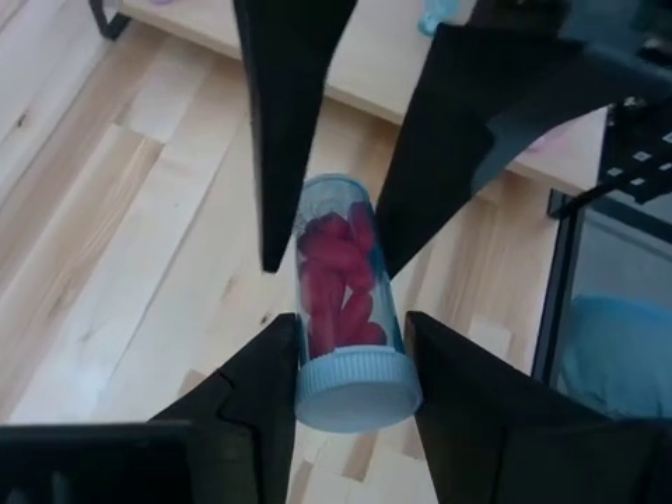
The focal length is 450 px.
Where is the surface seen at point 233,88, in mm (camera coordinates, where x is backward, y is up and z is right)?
(-365, 133, -84)

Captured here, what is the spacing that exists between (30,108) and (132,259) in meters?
0.144

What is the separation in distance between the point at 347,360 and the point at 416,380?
0.046ft

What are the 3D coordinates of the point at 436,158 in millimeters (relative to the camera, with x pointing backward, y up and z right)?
(-114, 23, 25)

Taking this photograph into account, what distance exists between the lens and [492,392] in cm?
6.7

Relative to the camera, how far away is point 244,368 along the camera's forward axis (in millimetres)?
74

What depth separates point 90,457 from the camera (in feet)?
0.112

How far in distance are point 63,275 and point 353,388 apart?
27.9cm

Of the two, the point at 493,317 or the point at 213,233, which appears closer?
the point at 213,233

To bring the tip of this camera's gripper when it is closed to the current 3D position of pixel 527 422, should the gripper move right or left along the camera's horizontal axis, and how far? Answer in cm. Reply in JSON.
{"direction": "right", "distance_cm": 2.1}

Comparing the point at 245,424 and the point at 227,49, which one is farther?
the point at 227,49

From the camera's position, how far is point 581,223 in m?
0.394

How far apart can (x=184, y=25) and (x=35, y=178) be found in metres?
0.153

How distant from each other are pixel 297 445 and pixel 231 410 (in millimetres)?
253

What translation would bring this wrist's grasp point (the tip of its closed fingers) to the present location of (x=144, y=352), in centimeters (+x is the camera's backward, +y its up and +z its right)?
(-17.9, -4.6, -12.8)

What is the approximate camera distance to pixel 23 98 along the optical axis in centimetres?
32.4

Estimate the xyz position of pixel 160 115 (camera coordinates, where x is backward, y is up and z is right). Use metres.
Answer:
(-0.344, 0.106, -0.136)

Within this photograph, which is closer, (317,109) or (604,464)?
(604,464)

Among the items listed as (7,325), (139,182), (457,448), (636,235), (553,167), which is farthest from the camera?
(636,235)

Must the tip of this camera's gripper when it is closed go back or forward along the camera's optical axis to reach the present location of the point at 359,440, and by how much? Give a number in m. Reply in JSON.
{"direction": "forward", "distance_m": 0.191}

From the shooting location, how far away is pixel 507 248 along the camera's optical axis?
0.373 m

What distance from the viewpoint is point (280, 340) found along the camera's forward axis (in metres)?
0.088

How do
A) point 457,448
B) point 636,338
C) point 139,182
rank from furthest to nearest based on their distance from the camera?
point 636,338
point 139,182
point 457,448

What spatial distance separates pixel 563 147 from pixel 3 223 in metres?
0.410

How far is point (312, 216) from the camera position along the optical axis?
0.115m

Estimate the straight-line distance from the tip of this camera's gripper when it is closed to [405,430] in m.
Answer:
0.228

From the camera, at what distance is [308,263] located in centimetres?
10.6
